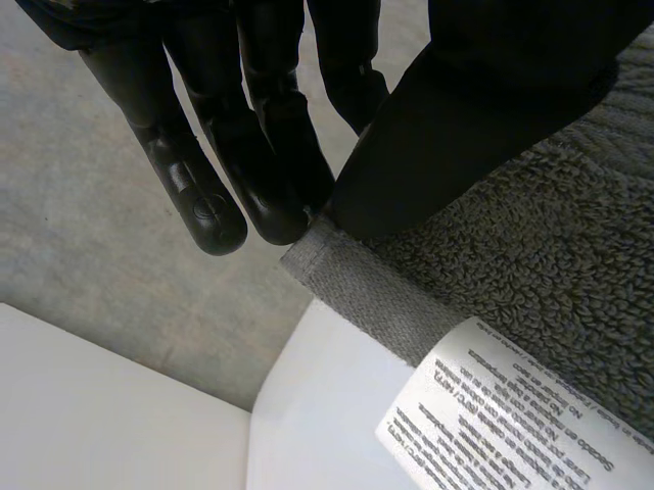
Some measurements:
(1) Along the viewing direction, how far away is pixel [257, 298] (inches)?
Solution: Looks like 21.5in.
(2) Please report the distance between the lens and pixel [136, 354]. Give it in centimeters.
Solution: Its depth is about 54.0cm.
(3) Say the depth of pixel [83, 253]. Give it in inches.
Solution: 19.8in, roughly.
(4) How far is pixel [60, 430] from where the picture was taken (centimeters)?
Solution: Close to 38.2cm.
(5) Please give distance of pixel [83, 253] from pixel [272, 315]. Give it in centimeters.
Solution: Close to 25.4cm.
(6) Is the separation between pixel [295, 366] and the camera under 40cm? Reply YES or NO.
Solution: NO.
